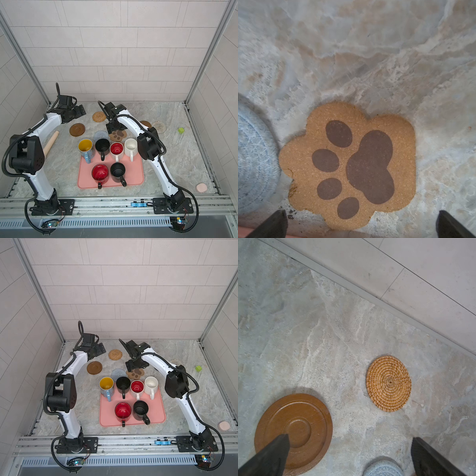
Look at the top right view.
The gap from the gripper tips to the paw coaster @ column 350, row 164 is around 48 millimetres.
